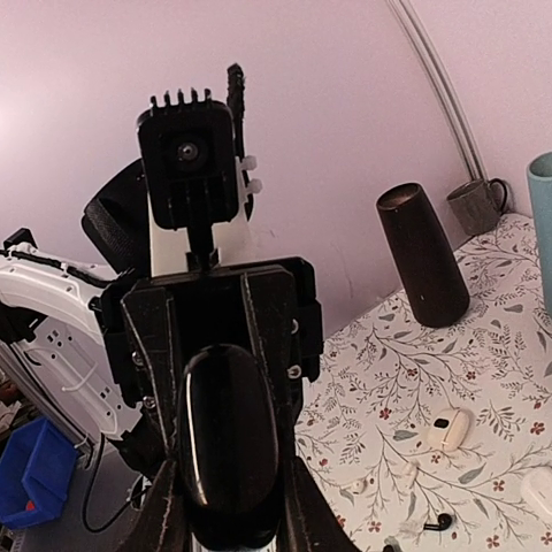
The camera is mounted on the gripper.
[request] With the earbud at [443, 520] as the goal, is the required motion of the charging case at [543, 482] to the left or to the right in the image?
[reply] Left
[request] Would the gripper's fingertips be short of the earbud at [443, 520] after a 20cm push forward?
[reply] Nope
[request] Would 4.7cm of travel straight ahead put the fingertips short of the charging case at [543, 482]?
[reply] Yep
